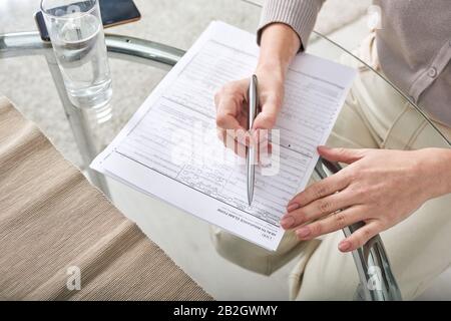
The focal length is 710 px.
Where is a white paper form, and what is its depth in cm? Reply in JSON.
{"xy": [211, 163], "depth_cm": 75.9}
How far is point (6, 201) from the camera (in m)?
0.69
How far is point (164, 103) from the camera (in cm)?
80.1
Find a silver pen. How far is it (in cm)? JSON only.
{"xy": [252, 147], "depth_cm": 74.6}
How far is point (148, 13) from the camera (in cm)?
94.2
